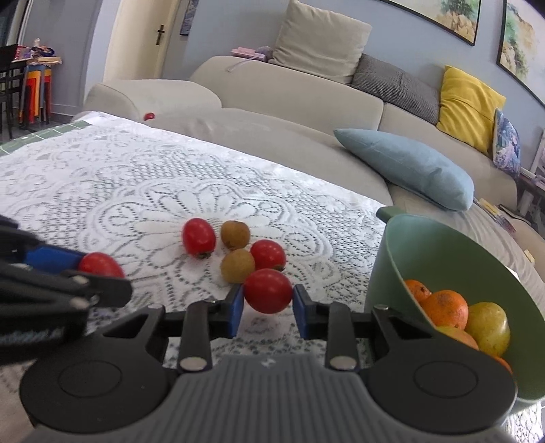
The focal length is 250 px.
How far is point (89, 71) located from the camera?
144.9 centimetres

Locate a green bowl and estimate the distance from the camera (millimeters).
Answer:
(402, 245), 202 millimeters

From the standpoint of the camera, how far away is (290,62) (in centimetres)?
109.3

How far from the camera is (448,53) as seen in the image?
0.895 m

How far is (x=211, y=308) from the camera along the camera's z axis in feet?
0.325

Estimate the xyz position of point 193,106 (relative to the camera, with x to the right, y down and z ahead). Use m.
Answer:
(-0.298, -0.487, 0.902)

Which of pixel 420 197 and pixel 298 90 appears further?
pixel 298 90

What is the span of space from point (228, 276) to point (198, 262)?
33 millimetres

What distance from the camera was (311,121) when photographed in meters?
1.093

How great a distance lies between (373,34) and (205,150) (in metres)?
1.251

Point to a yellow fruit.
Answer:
(489, 327)

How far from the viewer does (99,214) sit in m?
0.220

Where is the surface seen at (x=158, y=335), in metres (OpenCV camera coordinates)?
(-0.037, 0.036, 0.075)

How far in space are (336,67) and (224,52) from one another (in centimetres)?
67.1

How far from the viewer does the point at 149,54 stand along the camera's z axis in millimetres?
2084

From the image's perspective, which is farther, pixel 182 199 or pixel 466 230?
pixel 466 230

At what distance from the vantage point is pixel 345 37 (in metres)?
0.978

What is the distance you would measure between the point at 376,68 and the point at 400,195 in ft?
2.798

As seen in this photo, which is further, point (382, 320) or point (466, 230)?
point (466, 230)
